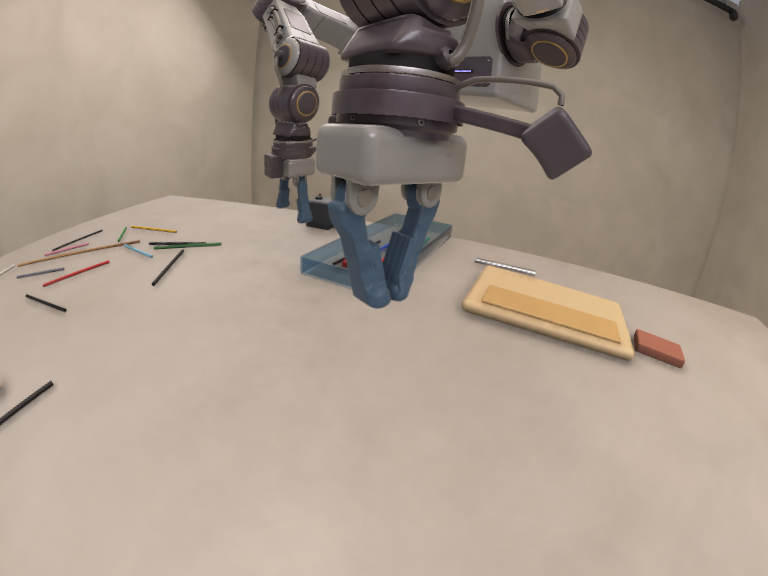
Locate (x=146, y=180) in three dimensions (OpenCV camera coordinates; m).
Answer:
(-1.422, -0.644, 1.655)

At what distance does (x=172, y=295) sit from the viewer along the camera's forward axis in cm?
50.3

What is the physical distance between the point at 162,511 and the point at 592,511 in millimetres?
367

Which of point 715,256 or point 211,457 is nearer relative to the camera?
point 211,457

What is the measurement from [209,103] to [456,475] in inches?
99.72

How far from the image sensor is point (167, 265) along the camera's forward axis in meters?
0.588

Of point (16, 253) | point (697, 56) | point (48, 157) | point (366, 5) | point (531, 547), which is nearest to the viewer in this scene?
point (366, 5)

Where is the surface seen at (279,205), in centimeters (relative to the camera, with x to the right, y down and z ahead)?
(-18.6, -14.7, 58.3)

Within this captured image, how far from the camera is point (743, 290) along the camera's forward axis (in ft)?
4.002

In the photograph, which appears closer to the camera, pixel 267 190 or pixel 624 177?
pixel 624 177

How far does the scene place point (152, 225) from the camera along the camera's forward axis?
2.754 feet

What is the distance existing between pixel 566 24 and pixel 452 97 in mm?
377

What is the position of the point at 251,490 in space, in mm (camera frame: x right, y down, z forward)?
(-109, 167, 236)

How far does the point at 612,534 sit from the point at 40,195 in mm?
2122

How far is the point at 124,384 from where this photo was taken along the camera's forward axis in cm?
31.0

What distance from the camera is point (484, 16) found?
42.3 cm

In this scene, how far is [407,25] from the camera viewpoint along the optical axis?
122 millimetres

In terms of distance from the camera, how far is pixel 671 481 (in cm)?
23.5

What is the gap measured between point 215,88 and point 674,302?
8.880 ft

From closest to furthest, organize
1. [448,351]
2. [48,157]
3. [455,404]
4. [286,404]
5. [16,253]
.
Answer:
1. [286,404]
2. [455,404]
3. [448,351]
4. [16,253]
5. [48,157]

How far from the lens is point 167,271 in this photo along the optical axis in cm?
58.1

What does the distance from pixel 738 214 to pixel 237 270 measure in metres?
2.628
